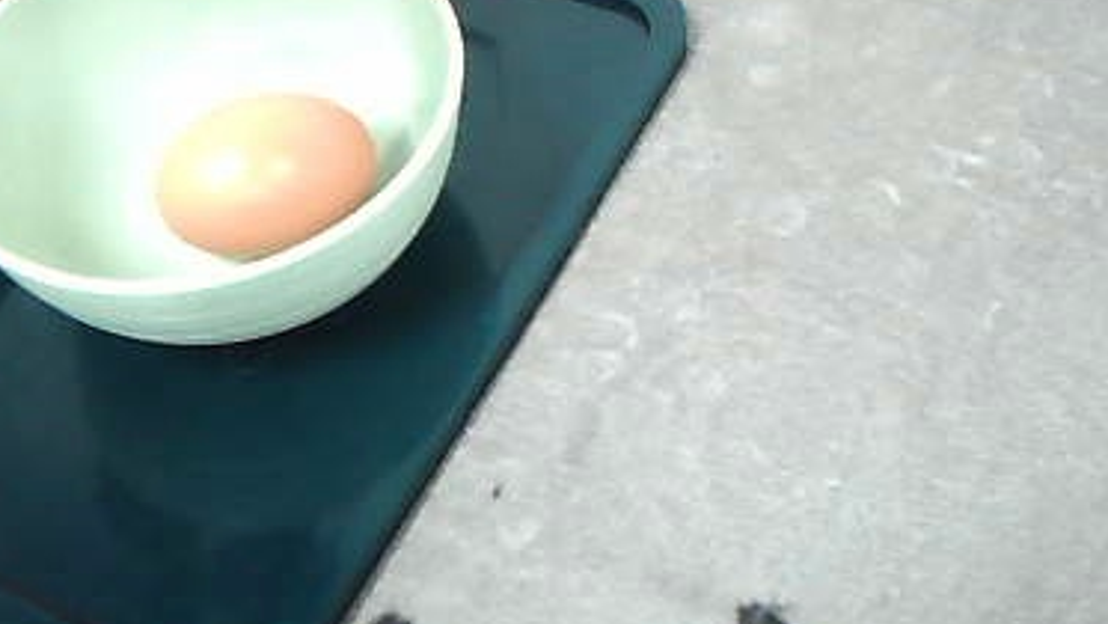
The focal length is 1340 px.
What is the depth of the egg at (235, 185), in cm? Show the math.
Actual size: about 5.8 cm
Edges: (164, 221), (361, 123)
Apparent size = sqrt((361 - 164)^2 + (221 - 123)^2) = 220 px
Depth = focal length * actual size / apparent size = 1340 * 5.8 / 220 = 35.3 cm
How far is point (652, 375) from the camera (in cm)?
35.7
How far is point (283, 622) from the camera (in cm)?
31.5
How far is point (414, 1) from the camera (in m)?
0.349
